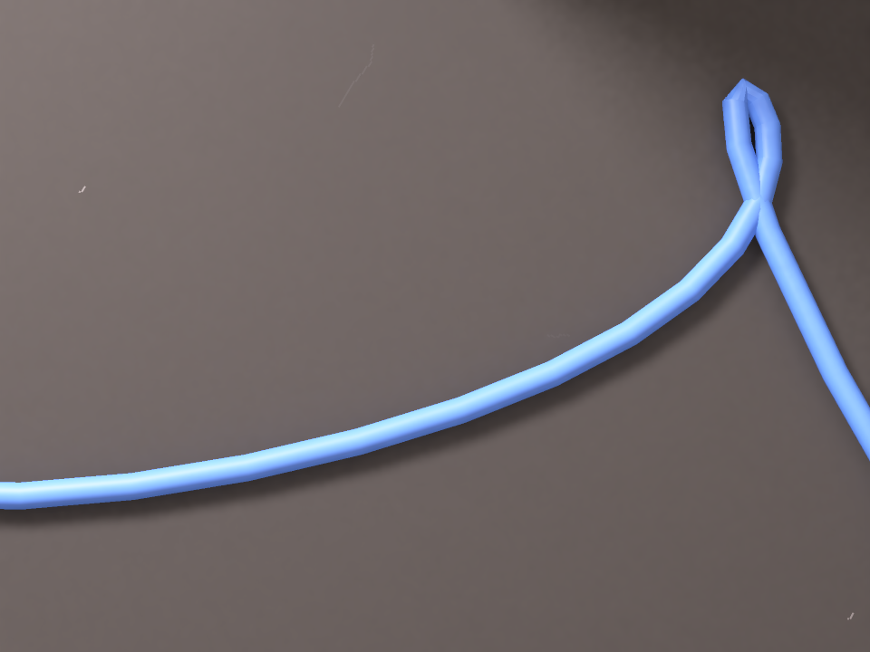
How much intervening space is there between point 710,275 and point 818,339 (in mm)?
26

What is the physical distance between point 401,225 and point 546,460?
5.7cm

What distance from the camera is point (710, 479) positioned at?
44.4cm

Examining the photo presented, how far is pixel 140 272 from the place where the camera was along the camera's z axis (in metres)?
0.444

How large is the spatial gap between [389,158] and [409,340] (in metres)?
0.039

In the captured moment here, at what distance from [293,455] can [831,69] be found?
0.143m

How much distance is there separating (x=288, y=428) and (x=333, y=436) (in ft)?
0.035

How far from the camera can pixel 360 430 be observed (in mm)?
436

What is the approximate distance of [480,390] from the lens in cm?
43.9

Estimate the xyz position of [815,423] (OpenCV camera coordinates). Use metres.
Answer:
(0.079, 0.020, 0.448)

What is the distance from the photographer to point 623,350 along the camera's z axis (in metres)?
0.445

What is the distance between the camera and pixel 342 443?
17.10 inches

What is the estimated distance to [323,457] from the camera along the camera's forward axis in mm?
434

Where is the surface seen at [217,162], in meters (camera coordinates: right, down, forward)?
(-0.045, -0.034, 0.450)

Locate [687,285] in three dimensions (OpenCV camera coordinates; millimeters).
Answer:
(52, -8, 446)

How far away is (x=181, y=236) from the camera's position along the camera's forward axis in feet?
1.465

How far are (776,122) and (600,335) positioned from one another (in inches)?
2.35

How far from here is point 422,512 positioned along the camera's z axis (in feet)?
1.438
